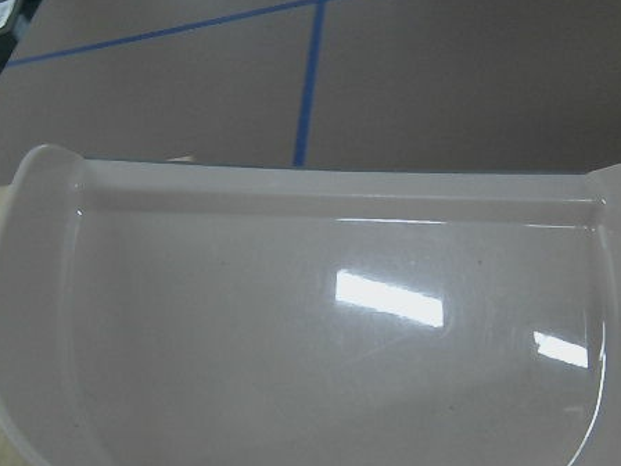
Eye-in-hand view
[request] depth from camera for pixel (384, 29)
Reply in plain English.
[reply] Looking through the camera, pixel (384, 29) is about 62.7 centimeters away.
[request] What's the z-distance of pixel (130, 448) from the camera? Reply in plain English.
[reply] The distance between the lens and pixel (130, 448) is 21.7 centimeters.
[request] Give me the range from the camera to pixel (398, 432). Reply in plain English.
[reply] The estimated depth of pixel (398, 432) from the camera is 22.5 centimeters.
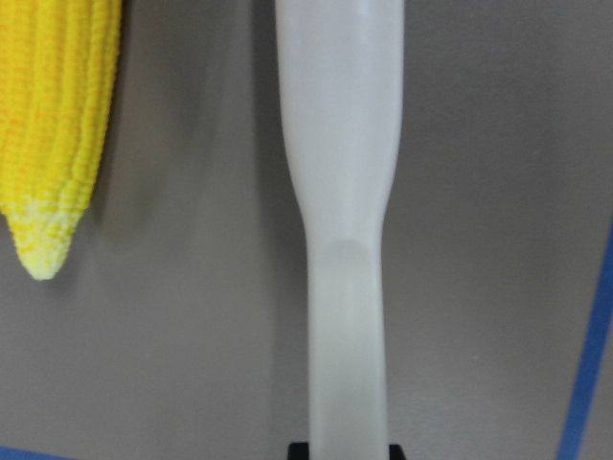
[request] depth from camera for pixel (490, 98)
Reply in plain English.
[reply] Looking through the camera, pixel (490, 98) is about 19.7 centimeters away.
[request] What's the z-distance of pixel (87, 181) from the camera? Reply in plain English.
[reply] The distance between the lens and pixel (87, 181) is 20.1 centimeters.
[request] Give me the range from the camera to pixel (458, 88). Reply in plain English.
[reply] The estimated depth of pixel (458, 88) from the camera is 19.7 centimeters.
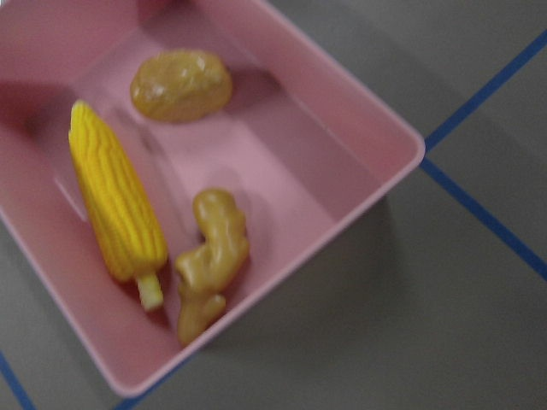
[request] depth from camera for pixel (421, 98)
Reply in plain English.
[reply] Looking through the camera, pixel (421, 98) is about 34.6 centimeters away.
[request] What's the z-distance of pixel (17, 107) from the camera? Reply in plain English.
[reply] The distance between the lens and pixel (17, 107) is 38.7 centimeters.
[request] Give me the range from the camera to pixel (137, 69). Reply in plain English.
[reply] The estimated depth of pixel (137, 69) from the camera is 39.4 centimeters.
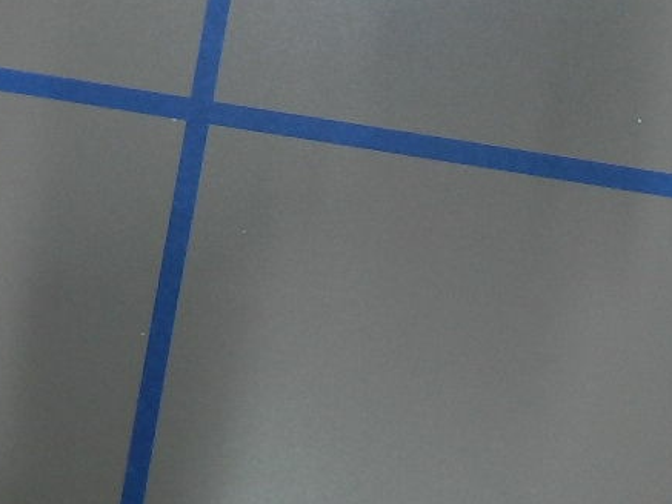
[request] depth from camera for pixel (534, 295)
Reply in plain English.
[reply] Looking through the camera, pixel (534, 295) is about 30.8 centimeters away.
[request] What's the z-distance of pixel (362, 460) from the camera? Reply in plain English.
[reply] The distance between the lens and pixel (362, 460) is 30.6 centimeters.
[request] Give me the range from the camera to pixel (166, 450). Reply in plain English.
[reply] The estimated depth of pixel (166, 450) from the camera is 30.7 centimeters.
